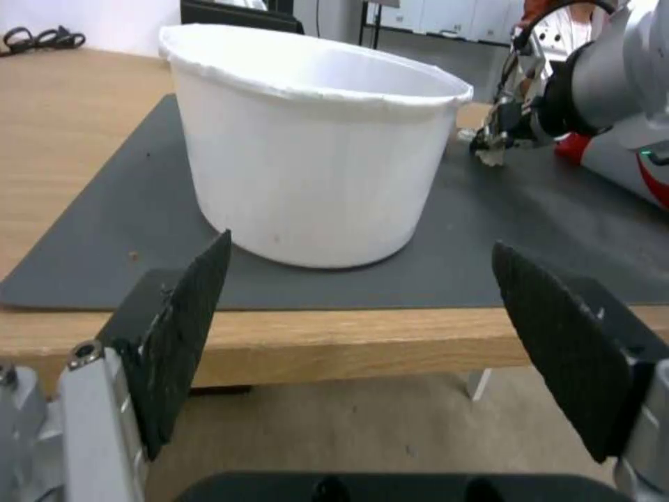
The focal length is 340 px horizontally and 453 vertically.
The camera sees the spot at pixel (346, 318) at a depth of 9 inches.
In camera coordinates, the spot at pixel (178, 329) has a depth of 4 inches.
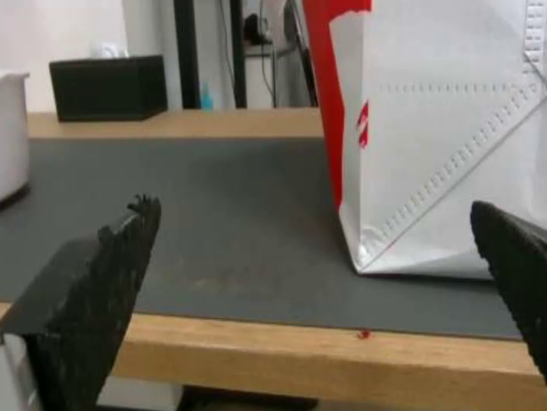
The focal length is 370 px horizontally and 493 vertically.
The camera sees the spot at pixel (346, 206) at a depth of 11 inches.
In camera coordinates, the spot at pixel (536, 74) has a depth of 8 inches.
